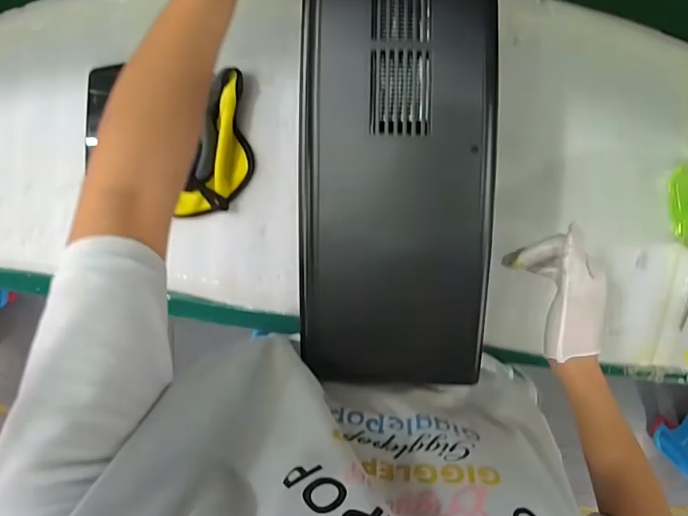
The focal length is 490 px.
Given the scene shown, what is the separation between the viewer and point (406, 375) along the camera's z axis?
34.4cm

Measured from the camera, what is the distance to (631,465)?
0.304 metres

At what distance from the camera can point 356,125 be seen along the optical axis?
0.319 meters

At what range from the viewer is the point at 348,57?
0.312m

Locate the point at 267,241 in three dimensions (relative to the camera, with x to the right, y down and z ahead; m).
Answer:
(-0.086, -0.019, 0.543)

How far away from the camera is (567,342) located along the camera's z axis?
0.333m

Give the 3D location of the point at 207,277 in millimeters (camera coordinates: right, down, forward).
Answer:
(-160, 21, 557)

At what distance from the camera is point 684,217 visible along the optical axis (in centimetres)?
43.7

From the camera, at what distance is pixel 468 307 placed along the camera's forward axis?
1.094 ft

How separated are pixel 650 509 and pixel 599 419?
0.297 ft

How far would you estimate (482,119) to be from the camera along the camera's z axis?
0.308 metres

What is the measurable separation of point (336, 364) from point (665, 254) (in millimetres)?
423

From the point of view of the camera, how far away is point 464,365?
34.1cm

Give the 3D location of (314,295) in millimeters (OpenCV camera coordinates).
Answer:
(-21, 27, 347)
